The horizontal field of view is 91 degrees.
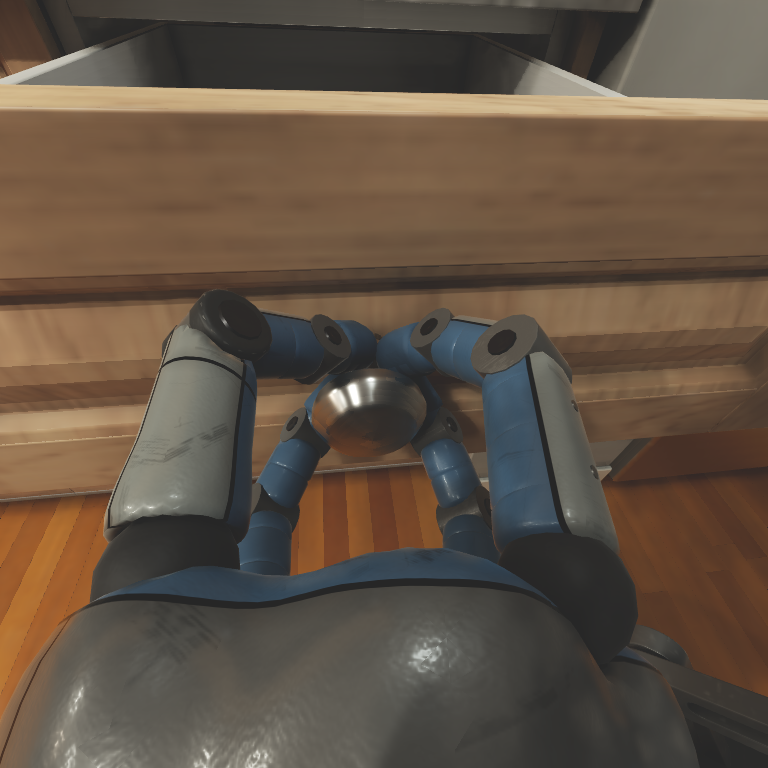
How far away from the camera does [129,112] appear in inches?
2.83

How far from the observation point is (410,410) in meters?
0.103

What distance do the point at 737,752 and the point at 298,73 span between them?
3.325ft

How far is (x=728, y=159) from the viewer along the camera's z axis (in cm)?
9.2

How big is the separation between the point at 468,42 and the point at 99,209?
566 mm

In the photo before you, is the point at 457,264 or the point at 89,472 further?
the point at 89,472

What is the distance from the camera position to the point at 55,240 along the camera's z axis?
0.087 meters

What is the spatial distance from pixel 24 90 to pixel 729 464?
130.8 centimetres

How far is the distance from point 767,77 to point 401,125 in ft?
1.596

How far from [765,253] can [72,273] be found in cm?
19.8

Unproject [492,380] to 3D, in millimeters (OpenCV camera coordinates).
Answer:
(20, -1, 69)

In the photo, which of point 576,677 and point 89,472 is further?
point 89,472

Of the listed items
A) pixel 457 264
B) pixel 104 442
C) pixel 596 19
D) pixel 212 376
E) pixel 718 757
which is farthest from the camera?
pixel 718 757

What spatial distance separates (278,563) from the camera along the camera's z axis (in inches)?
3.79

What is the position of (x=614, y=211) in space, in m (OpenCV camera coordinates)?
(0.061, -0.046, 0.099)

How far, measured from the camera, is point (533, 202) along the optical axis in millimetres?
94

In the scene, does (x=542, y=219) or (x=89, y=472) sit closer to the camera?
(x=542, y=219)

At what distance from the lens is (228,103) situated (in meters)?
0.075

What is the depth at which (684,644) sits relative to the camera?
2.464 feet

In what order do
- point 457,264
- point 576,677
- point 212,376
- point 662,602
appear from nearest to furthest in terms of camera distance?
point 576,677 → point 212,376 → point 457,264 → point 662,602

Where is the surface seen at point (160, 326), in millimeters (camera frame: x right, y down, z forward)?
(-69, -18, 115)

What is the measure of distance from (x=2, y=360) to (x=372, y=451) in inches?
4.53

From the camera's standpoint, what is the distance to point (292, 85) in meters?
0.474
